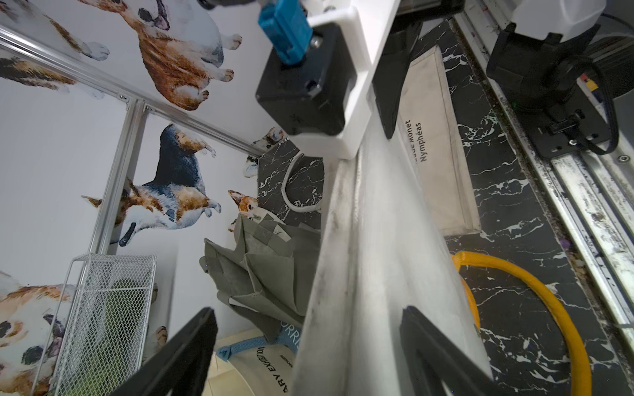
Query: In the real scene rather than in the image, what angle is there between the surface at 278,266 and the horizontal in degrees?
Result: Around 21 deg
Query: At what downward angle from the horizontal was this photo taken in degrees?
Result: Around 47 deg
